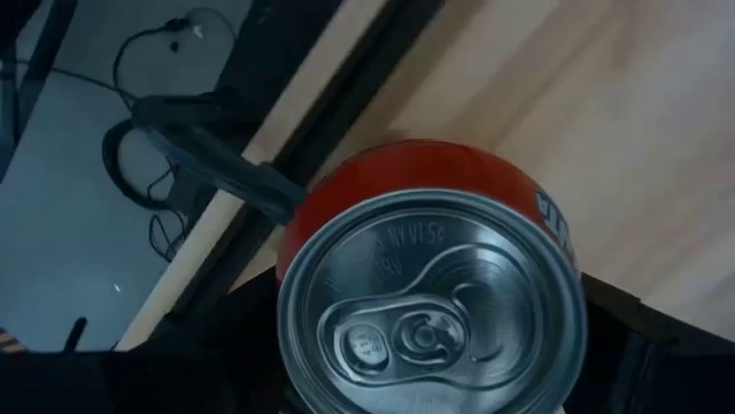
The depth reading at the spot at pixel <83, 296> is 1.38m.
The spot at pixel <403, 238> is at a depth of 0.08m.
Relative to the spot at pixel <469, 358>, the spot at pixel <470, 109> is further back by 0.11m.
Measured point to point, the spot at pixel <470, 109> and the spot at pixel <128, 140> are 1.30m apart.
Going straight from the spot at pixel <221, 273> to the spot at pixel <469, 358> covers 0.18m.
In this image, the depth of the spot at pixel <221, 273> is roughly 0.22m.
